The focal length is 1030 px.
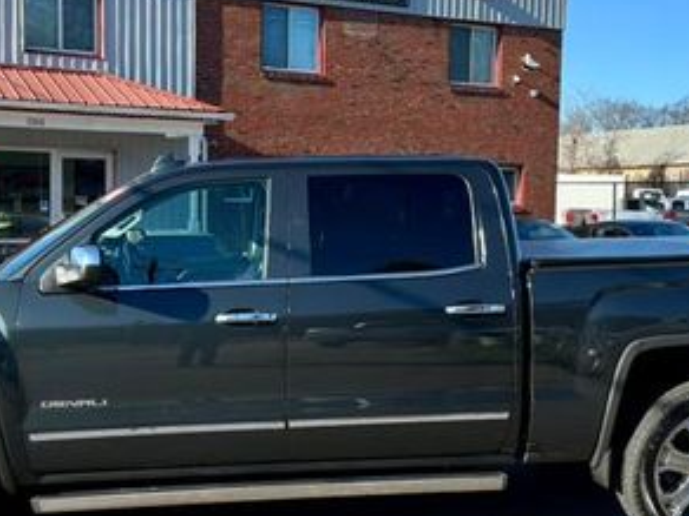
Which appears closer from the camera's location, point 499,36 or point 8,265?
point 8,265

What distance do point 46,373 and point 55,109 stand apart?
39.5ft

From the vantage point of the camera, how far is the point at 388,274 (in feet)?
15.5

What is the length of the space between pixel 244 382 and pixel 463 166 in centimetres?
149

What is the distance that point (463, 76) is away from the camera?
2314 cm

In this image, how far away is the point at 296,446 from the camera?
4.62 metres

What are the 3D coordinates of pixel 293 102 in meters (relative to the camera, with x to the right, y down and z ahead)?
(-1.03, -3.16, 20.78)

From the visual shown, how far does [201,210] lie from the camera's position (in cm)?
467

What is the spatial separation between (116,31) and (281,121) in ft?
12.3

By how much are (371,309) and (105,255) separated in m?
1.23

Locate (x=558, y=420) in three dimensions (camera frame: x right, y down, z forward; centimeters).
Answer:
(98, 75, 479)

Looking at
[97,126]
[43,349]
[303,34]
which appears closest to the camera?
[43,349]

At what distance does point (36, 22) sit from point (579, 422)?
51.8 ft

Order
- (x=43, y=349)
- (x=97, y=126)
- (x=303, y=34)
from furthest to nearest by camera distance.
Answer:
(x=303, y=34)
(x=97, y=126)
(x=43, y=349)

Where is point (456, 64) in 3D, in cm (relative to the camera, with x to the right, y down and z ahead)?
(249, -432, 2299)

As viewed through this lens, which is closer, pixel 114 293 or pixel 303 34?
pixel 114 293

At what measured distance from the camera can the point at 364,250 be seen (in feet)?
15.6

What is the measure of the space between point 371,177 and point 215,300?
964 mm

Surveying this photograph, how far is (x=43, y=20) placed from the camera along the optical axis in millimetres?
18349

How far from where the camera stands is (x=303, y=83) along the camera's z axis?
20861 millimetres

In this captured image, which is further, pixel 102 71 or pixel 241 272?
pixel 102 71

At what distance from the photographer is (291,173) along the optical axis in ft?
15.7

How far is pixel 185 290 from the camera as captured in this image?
14.9ft
